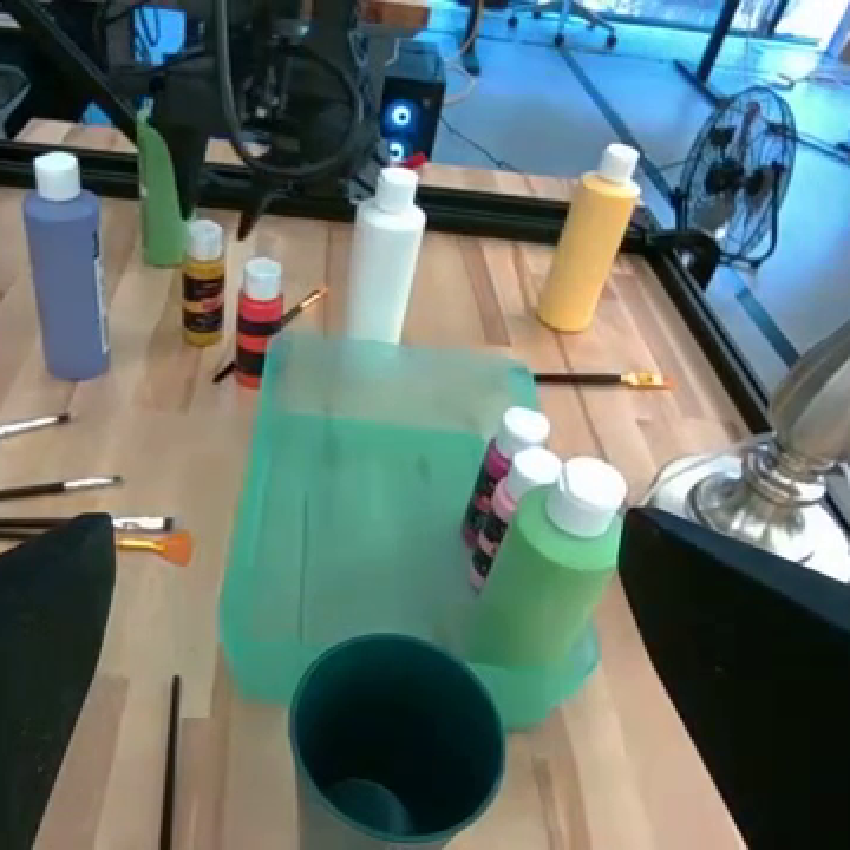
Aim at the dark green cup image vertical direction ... down
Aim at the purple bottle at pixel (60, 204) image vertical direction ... up
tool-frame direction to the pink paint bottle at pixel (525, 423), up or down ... down
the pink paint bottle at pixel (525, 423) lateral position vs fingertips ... 10.8 cm to the right
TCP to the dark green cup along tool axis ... 17.7 cm
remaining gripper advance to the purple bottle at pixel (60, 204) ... 41.4 cm
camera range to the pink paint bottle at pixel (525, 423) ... 43.2 cm
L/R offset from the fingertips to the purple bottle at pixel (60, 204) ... 17.6 cm to the left
